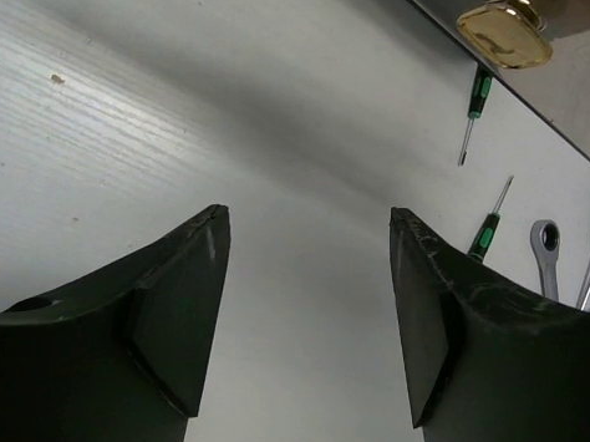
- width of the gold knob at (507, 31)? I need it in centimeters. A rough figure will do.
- Best guess: 3 centimeters.
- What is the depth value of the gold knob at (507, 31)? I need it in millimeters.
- Approximately 189 millimeters.
